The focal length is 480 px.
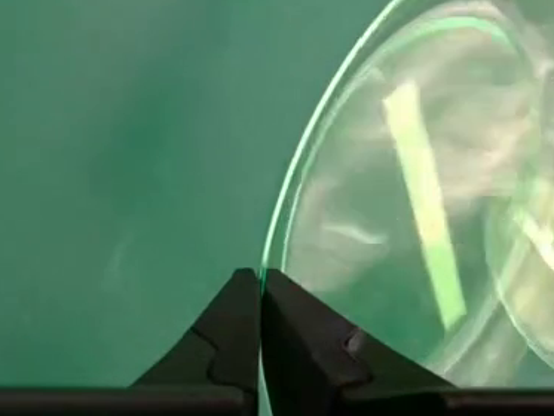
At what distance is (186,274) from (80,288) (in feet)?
0.184

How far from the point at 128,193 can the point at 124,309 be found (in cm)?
6.2

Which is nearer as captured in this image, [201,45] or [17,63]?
[17,63]

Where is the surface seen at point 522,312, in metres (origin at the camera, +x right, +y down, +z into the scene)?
(0.166, 0.072, 0.357)

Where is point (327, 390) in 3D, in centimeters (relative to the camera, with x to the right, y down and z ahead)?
(0.6, 2.3, 6.2)

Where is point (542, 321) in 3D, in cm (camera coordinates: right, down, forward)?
(18.3, 7.9, 36.4)

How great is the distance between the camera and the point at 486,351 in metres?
0.335

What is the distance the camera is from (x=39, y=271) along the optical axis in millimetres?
226

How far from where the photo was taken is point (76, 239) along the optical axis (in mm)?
237

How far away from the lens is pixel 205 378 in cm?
6.0

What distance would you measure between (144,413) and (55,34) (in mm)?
277

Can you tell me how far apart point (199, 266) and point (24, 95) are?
0.133 metres

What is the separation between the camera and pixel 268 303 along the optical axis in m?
0.090

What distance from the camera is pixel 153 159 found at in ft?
0.874

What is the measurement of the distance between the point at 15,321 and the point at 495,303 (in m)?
0.299

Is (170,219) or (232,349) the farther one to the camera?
(170,219)

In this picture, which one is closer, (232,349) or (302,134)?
(232,349)

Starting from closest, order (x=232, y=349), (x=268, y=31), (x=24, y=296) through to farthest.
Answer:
(x=232, y=349) → (x=24, y=296) → (x=268, y=31)

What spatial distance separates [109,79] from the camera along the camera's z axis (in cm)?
26.6

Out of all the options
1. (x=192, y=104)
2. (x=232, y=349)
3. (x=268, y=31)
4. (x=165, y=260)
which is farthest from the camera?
(x=268, y=31)

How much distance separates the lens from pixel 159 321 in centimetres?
24.7

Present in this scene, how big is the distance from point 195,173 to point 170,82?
0.058 meters

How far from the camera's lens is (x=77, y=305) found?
0.231 m
